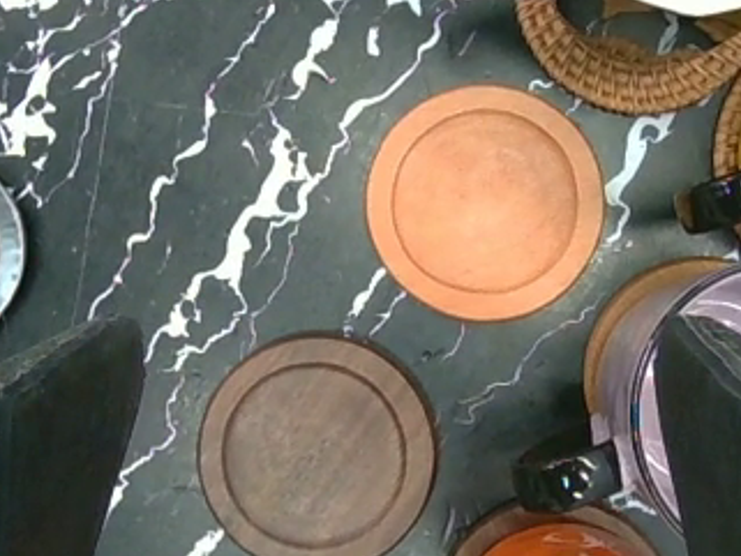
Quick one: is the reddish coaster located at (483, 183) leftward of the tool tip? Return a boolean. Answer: False
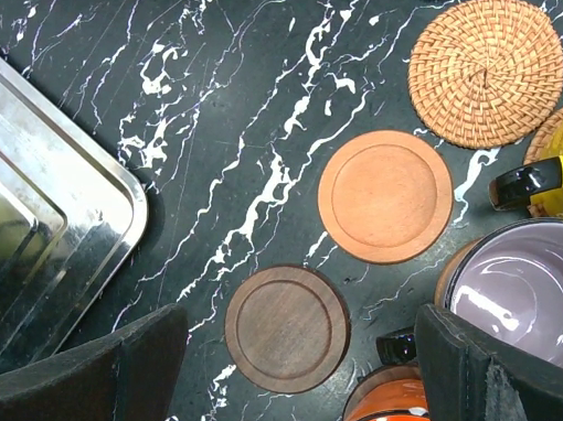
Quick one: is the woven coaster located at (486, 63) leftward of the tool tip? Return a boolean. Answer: False
